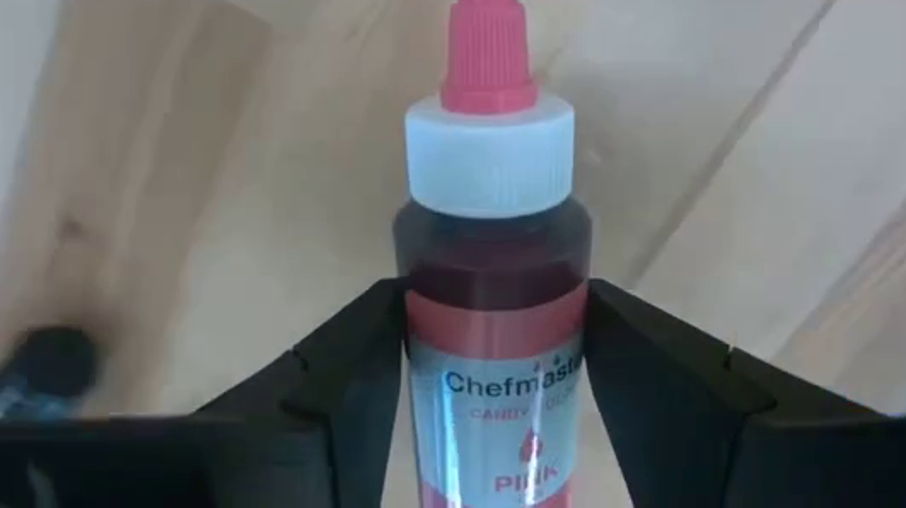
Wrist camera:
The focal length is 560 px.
Lining up with the white collar at (490, 162) — what's the left/right and up/down move for the gripper in cm? No need to be exact. Use signs: + is right and down. Answer: 0, -3
